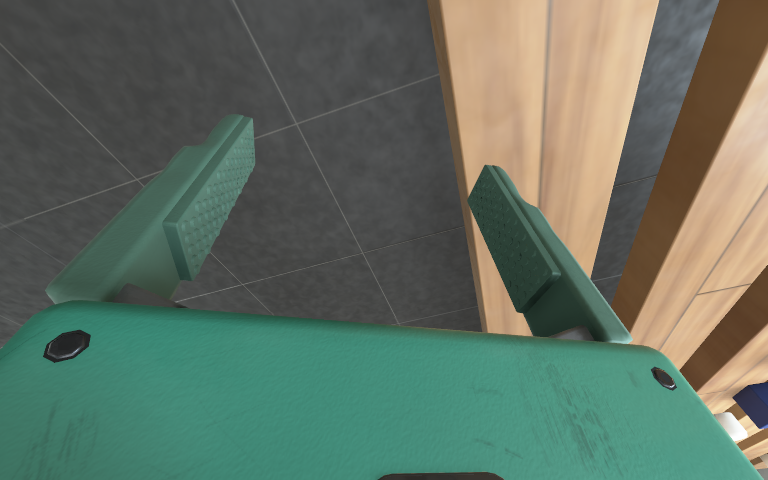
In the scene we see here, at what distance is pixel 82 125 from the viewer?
0.90m

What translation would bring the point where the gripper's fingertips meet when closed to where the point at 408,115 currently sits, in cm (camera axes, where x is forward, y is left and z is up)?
(79.3, -8.1, 35.0)

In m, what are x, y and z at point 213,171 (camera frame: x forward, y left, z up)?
(0.092, 0.052, 0.021)

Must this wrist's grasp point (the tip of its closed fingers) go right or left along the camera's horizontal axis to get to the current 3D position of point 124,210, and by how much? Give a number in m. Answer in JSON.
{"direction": "left", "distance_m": 0.057}

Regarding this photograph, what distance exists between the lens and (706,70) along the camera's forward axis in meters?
0.25

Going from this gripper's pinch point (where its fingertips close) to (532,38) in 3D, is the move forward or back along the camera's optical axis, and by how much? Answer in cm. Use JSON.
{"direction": "forward", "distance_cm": 5.2}

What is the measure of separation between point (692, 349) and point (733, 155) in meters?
0.42

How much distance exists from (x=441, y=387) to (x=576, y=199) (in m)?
0.30

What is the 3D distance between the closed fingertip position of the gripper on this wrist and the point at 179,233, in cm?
8.7

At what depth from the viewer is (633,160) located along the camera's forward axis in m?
1.09

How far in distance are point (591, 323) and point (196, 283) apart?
161.9 centimetres

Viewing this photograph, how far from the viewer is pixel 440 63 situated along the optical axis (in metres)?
0.23

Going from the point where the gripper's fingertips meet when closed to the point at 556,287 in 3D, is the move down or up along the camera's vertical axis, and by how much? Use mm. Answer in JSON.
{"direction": "down", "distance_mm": 50}

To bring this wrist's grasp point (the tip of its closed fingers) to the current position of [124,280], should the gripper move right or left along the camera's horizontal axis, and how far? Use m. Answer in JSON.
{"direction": "left", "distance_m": 0.048}

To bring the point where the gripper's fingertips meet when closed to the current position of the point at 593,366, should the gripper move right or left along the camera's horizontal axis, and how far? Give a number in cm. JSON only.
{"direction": "right", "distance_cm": 4.3}

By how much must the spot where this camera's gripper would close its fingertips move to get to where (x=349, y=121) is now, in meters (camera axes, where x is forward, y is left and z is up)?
(0.796, 0.102, 0.332)

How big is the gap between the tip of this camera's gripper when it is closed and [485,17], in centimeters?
12.9

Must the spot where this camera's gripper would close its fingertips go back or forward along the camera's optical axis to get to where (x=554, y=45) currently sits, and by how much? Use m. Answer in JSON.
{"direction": "forward", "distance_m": 0.055}

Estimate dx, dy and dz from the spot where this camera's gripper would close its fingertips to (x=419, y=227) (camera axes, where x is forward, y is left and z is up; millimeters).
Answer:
(1103, -151, 16)

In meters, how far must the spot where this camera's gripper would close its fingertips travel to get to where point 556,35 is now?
0.16
